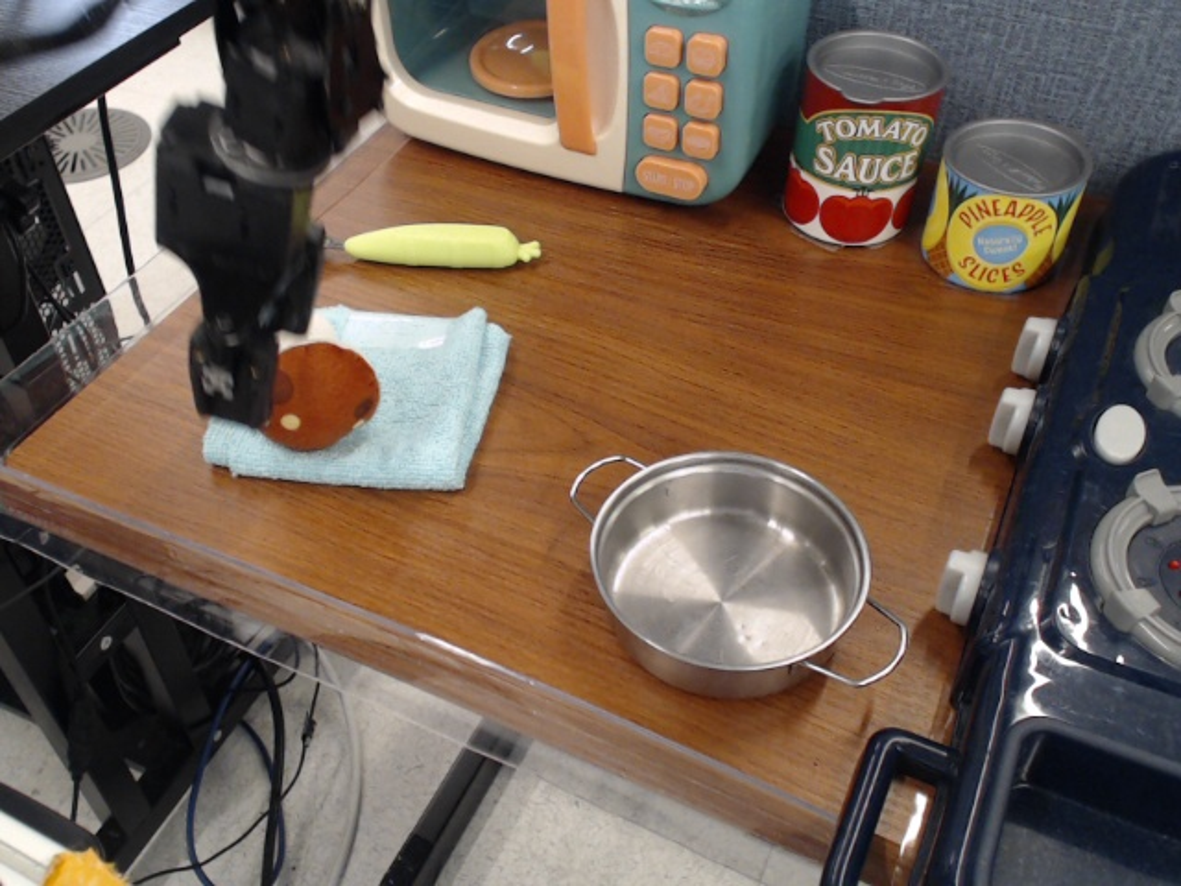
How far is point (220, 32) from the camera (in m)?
0.352
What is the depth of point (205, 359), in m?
0.398
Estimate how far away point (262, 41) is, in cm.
35.6
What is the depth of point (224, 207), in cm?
38.3
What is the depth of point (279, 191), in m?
0.376
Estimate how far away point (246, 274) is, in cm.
39.8
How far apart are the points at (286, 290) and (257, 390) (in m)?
0.069
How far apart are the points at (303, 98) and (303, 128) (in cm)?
1.2
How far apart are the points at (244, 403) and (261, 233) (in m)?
0.070
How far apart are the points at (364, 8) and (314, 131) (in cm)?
4.7
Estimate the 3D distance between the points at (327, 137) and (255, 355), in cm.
8.0
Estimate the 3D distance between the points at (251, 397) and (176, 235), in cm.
6.3
